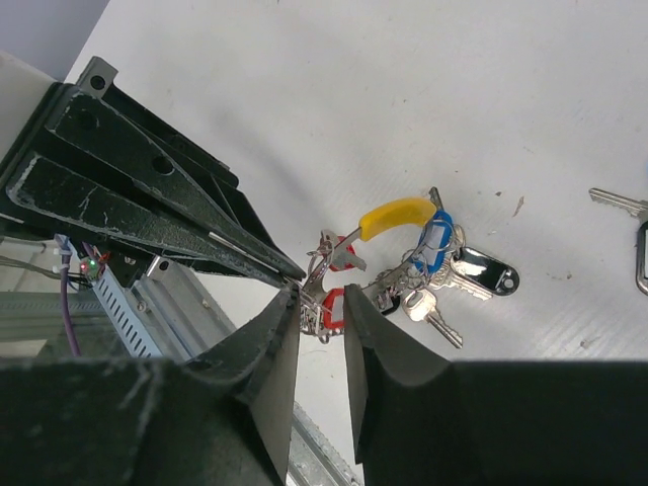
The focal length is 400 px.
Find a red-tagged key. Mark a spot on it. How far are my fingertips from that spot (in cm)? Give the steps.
Where the fingertips would meet: at (321, 292), depth ≈ 14.9 cm
Red-tagged key: at (334, 301), depth ≈ 20.2 cm
Ahead = object depth - fingertip depth = 20.2 - 14.9 = 5.3 cm
Right of the fingertips ≈ 0.6 cm
Down from the fingertips ≈ 1.1 cm
Distance = sqrt(ahead^2 + right^2 + down^2) = sqrt(5.3^2 + 0.6^2 + 1.1^2) = 5.4 cm
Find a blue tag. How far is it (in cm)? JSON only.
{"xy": [437, 232], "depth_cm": 26.9}
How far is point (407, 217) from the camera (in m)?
0.219
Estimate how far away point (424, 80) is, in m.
0.321
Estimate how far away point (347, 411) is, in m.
0.312
